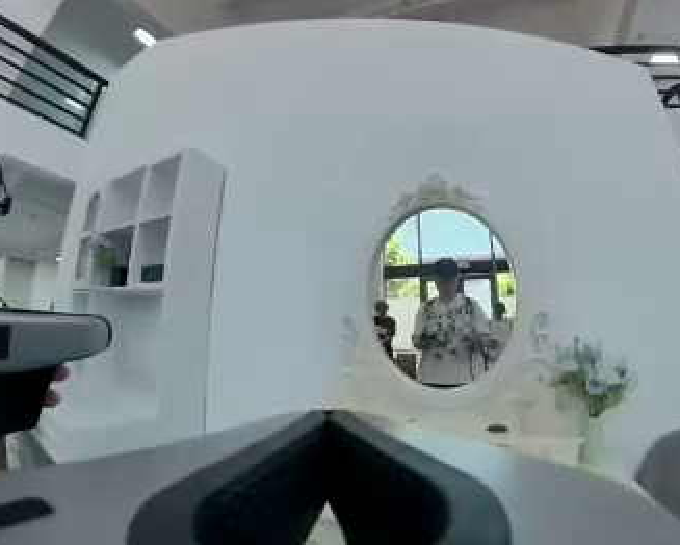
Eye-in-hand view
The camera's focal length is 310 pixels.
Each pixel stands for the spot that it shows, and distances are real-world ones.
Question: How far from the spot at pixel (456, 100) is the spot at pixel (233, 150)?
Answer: roughly 104 cm

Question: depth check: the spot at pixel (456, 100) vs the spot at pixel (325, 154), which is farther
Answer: the spot at pixel (325, 154)

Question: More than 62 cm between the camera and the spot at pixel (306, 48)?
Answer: yes

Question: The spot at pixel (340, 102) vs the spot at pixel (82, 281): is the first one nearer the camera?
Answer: yes

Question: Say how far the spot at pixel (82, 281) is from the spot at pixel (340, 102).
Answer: roughly 165 cm

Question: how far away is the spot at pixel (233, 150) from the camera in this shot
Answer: roughly 143 cm

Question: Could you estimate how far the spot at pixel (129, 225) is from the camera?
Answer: roughly 133 cm

